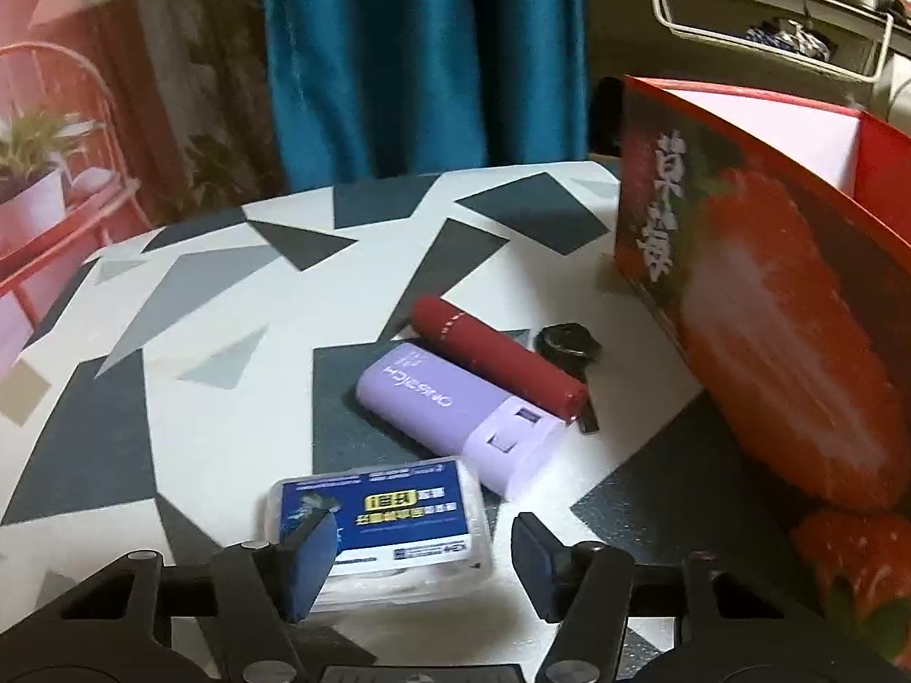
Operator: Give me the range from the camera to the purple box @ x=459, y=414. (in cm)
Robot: 21.1 cm
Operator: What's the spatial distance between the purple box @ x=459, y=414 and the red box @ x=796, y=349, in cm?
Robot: 13.9 cm
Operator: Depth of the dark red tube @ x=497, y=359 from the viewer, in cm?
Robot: 23.8 cm
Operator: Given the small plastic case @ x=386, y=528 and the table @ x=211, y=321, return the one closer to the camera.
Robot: The small plastic case
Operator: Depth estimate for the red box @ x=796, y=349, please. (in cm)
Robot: 15.5 cm
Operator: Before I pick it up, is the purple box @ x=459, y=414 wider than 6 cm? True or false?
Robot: False
